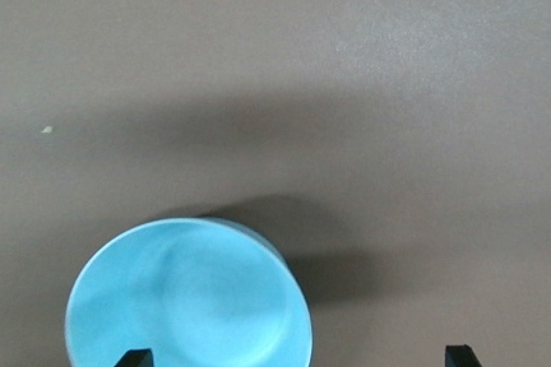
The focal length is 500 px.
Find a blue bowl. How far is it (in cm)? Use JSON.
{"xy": [200, 292], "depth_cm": 28.4}
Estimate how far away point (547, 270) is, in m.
0.281
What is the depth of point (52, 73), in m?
0.263
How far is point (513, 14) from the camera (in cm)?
25.6
